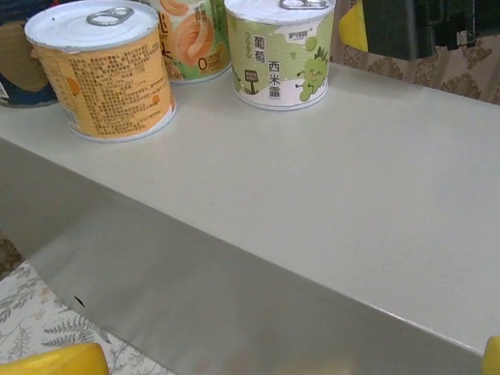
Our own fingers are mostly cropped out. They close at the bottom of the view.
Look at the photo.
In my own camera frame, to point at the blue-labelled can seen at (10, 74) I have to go up.
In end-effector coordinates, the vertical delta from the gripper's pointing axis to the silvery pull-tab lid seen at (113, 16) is 3.3 inches up.
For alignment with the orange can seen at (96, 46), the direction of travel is left.
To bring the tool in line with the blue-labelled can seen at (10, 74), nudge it left.
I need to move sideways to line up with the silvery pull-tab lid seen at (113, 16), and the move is 4.4 inches left.
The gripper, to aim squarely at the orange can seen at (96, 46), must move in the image up.
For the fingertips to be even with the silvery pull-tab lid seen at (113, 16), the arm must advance 7.7 inches.
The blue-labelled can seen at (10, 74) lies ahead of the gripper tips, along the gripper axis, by 7.8 inches.
